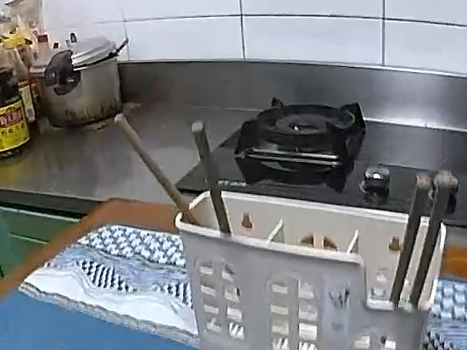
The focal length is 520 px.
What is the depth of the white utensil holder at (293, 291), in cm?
39.6
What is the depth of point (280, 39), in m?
1.122
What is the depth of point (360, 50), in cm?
106.6
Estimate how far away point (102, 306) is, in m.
0.545
